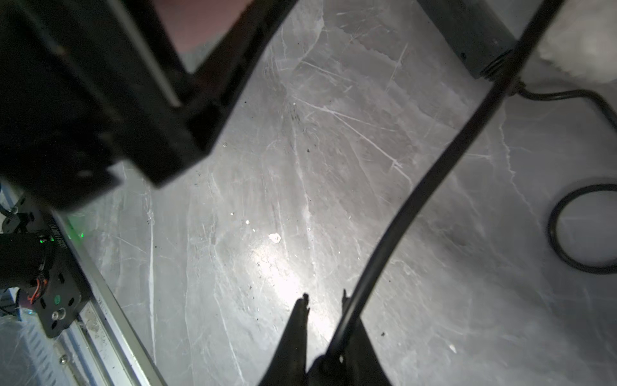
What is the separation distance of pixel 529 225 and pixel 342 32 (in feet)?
0.802

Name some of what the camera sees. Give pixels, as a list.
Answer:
- cord [417,190]

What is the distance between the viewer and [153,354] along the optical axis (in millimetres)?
243

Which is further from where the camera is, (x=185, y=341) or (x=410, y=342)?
(x=185, y=341)

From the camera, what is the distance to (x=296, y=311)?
0.083 meters

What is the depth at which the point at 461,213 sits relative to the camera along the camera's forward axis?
0.185 metres

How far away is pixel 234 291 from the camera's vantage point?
22.8cm

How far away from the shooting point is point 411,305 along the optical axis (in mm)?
185

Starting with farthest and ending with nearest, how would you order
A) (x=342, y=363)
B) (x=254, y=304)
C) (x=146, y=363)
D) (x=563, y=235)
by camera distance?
(x=146, y=363) → (x=254, y=304) → (x=563, y=235) → (x=342, y=363)

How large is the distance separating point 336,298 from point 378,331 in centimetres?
4.3

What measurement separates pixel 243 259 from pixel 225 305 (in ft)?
0.159

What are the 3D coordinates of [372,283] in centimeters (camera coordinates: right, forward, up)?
(1.8, 7.0, -2.9)

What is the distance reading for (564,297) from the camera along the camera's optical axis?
0.526 feet

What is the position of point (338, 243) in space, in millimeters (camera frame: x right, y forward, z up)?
(20, 207, -50)

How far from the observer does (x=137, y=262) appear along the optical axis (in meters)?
0.267

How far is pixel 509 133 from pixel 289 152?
201 mm

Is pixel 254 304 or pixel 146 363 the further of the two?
pixel 146 363

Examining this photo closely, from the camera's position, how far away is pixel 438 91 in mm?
204
